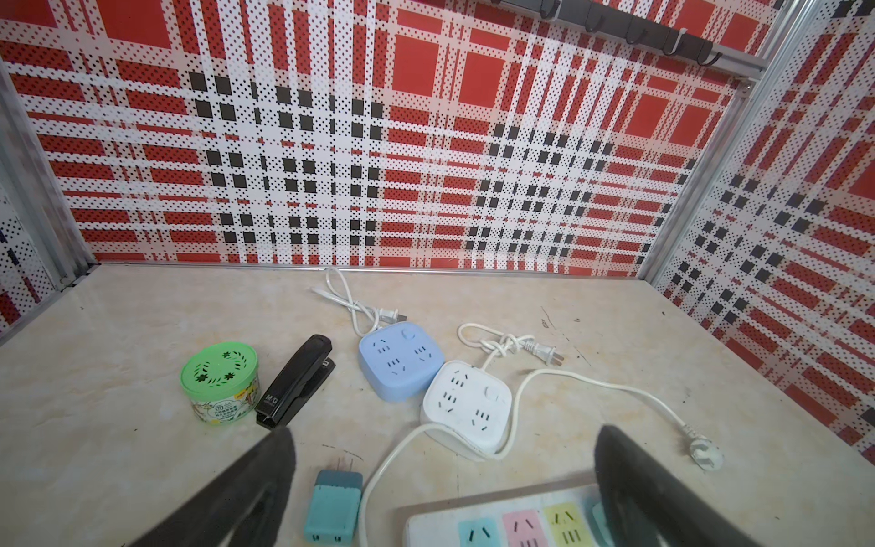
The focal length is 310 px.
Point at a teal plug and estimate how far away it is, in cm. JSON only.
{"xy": [334, 506], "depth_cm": 26.5}
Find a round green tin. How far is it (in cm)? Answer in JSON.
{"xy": [220, 379], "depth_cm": 31.6}
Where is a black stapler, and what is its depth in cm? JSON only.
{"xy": [295, 379], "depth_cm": 33.9}
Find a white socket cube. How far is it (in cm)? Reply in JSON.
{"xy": [466, 402], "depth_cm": 36.7}
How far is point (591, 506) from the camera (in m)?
0.30
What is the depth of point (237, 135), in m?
0.49
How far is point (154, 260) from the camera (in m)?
0.55
